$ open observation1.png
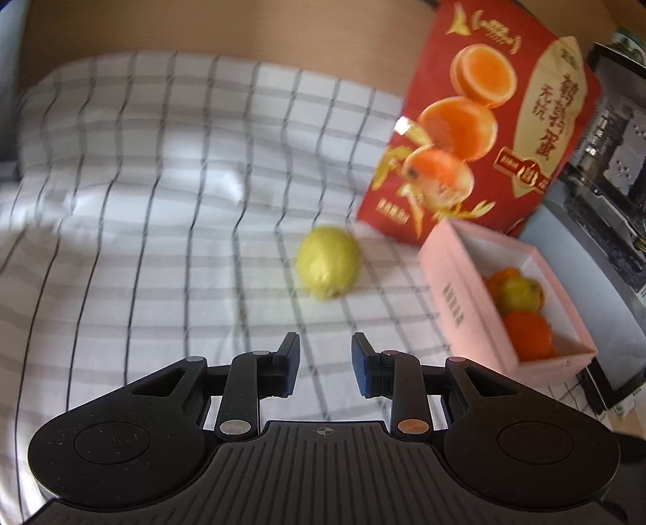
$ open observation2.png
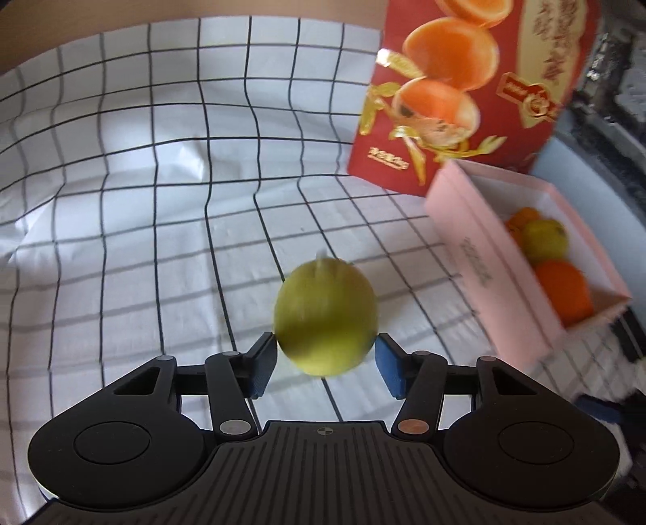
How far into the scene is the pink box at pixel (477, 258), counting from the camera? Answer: I'd say 0.239 meters.
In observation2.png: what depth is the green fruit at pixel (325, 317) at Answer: About 0.128 meters from the camera.
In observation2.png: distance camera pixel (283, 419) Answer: The depth is 0.164 meters.
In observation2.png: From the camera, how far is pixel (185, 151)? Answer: Estimated at 0.216 meters.
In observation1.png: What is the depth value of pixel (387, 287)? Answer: The camera is 0.319 meters from pixel (387, 287).
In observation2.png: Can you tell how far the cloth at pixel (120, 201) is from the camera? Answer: Close to 0.199 meters.
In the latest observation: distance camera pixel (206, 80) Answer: Looks like 0.237 meters.
